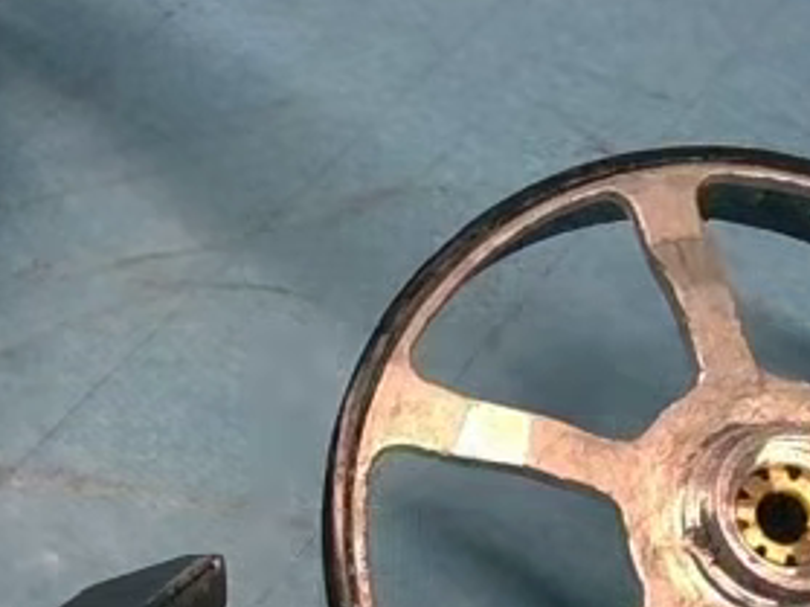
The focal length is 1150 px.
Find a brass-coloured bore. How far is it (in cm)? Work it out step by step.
Pixel: (788, 506)
Edge pixels: (788, 466), (788, 567)
Size in pixels = 567 − 466 = 101 px
Physical size ≈ 1.1 cm
Distance from the camera = focal length × physical size / size in pixels = 1150 × 1.1 / 101 = 12.5 cm
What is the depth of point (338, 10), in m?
0.183
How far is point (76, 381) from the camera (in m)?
0.148
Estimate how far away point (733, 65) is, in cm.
18.2
